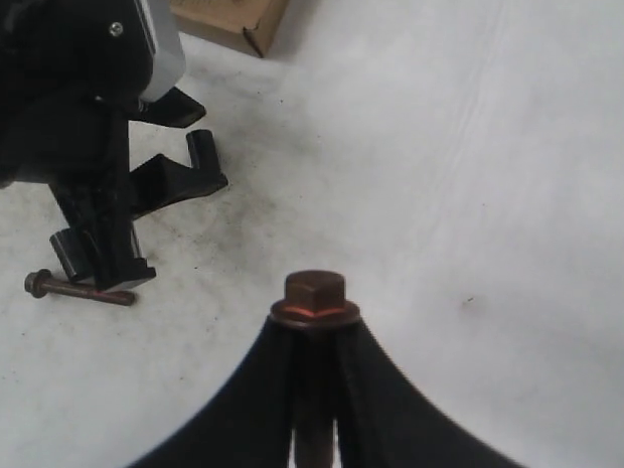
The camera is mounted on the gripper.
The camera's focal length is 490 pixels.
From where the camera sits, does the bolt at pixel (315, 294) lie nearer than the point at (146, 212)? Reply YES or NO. YES.
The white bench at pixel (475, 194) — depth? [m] Approx. 0.311m.
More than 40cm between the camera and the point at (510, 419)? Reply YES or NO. NO.
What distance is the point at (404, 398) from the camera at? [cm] Approx. 8.1cm.
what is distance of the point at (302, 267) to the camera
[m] Approx. 0.326m.
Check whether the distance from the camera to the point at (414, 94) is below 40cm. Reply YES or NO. YES.
